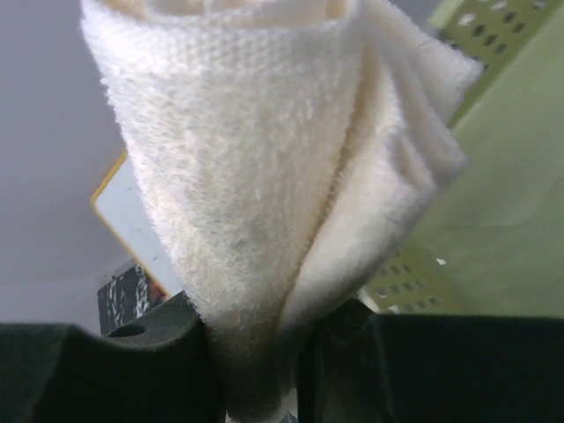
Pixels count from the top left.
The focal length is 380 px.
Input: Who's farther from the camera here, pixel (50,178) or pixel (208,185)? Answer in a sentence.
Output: Between pixel (50,178) and pixel (208,185), the object deeper in the scene is pixel (50,178).
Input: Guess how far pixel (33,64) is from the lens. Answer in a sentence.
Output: The estimated depth of pixel (33,64) from the camera is 27.2 cm.
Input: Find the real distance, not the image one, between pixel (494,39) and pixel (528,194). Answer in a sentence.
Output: The straight-line distance between pixel (494,39) and pixel (528,194) is 10.1 cm.
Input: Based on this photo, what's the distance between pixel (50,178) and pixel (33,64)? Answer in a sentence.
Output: The segment joining pixel (50,178) and pixel (33,64) has a length of 19.9 cm.
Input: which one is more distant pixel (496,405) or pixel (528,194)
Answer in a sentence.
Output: In this photo, of pixel (496,405) and pixel (528,194), the more distant one is pixel (528,194).
